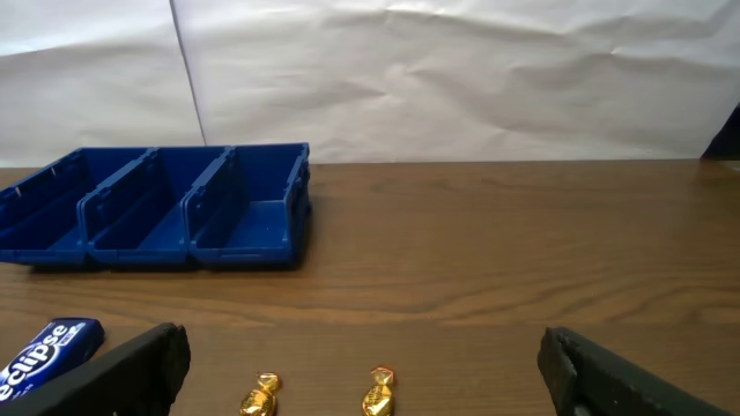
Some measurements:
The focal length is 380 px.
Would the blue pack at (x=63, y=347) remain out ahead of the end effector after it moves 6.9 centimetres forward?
Yes.
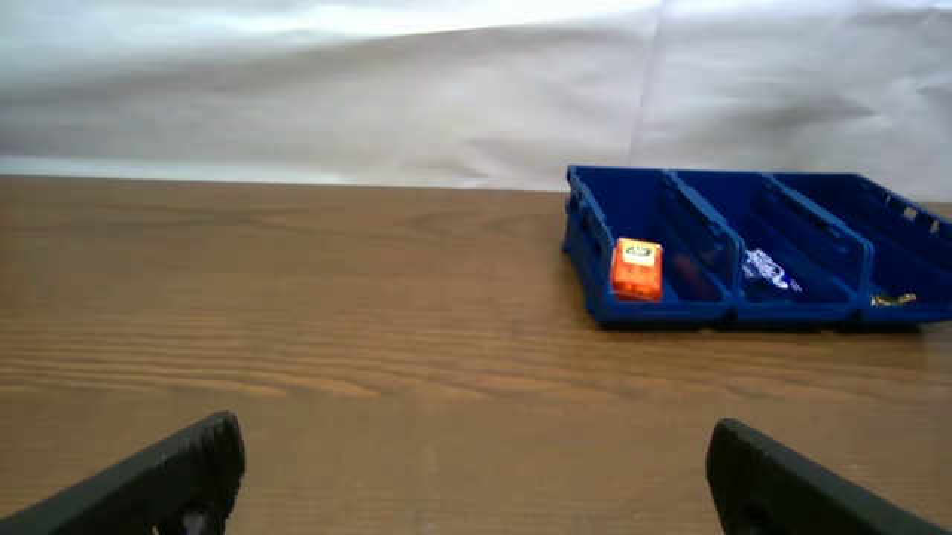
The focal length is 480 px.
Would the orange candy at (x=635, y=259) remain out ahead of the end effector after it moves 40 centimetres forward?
No.
